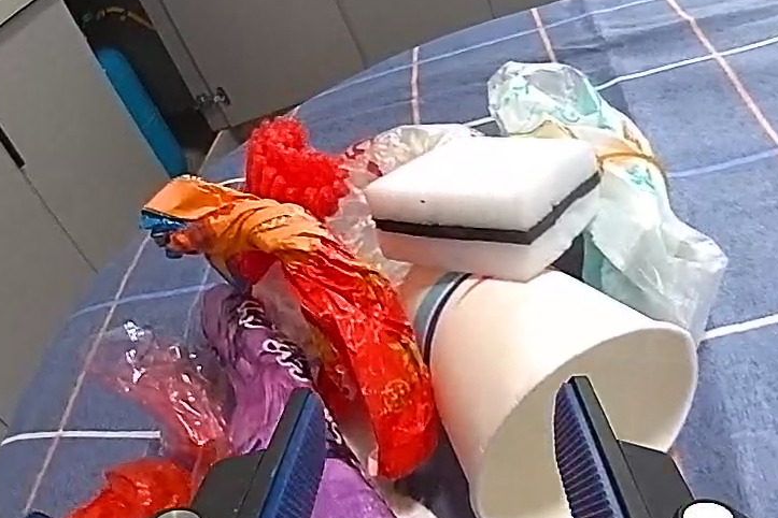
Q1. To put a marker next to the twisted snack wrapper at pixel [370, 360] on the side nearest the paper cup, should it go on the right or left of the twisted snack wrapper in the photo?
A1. Right.

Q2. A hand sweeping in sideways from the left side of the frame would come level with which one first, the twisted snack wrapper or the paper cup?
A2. The twisted snack wrapper.

